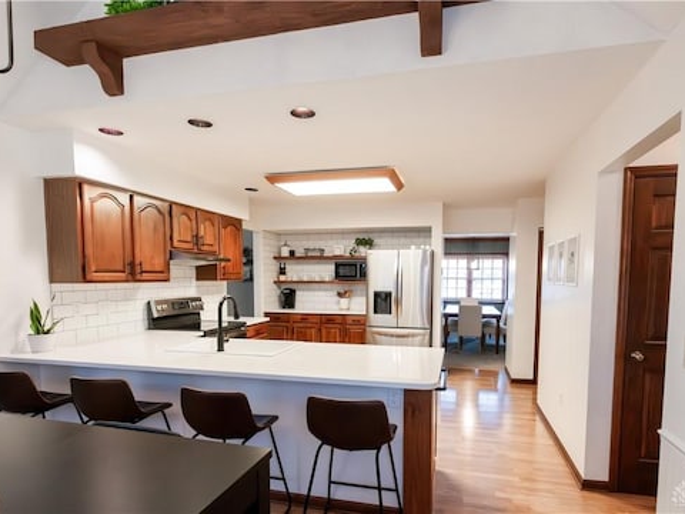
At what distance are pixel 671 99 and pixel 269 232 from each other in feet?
15.2

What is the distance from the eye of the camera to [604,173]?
2072 millimetres

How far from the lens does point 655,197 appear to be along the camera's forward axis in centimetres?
207

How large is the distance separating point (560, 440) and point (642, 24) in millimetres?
2790

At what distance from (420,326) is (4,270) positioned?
3.78 meters

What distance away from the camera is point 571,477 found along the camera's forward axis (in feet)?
7.84

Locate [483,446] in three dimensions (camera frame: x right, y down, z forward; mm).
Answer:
(1150, 1537, 2866)

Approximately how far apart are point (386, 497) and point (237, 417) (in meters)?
0.99

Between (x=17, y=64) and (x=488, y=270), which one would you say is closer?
(x=17, y=64)

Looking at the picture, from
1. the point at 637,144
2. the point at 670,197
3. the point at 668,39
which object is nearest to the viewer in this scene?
the point at 668,39

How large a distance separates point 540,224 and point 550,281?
1449mm

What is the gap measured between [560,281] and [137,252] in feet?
11.2

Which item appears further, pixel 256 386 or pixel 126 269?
pixel 126 269

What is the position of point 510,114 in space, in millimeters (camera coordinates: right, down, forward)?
(948, -800, 1975)

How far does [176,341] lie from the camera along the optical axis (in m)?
2.89

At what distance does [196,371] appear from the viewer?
6.79 feet

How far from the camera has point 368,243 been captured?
16.6ft

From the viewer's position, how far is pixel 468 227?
16.6 feet

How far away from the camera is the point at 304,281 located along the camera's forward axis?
17.3ft

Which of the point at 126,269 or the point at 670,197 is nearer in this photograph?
the point at 670,197

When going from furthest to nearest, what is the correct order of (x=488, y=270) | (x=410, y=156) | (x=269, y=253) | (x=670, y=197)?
(x=488, y=270) > (x=269, y=253) > (x=410, y=156) > (x=670, y=197)

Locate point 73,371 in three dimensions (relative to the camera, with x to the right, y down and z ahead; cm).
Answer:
(-182, 78, 254)

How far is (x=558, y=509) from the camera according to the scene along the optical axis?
2.09 meters
